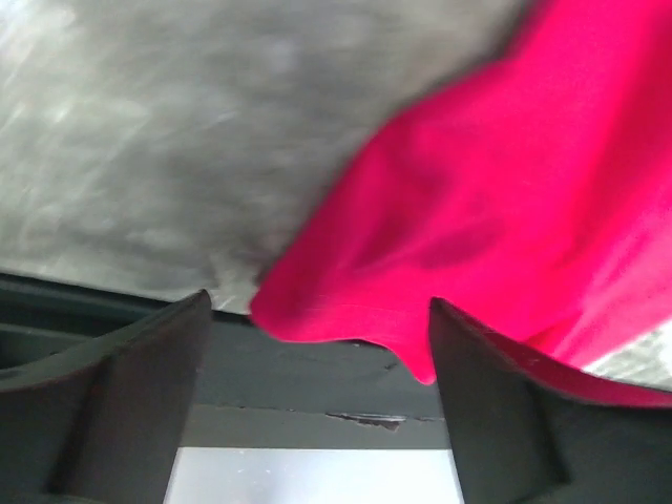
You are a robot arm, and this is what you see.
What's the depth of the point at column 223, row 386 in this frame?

Measured from the camera, the point at column 223, row 386 is 20.9 centimetres away.

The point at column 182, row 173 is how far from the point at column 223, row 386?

A string stretched from the point at column 223, row 386 to the point at column 182, row 173 would measure 12.7 centimetres.

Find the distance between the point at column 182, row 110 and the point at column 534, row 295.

As the crow flies, the point at column 182, row 110 to the point at column 534, row 295 is 16.3 centimetres.

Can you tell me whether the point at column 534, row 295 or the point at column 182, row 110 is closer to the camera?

Looking at the point at column 534, row 295 and the point at column 182, row 110, what sits nearer the lens is the point at column 182, row 110.

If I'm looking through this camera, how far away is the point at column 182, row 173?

Seen from the camera, the point at column 182, row 173 lies at a depth of 12.2 centimetres.

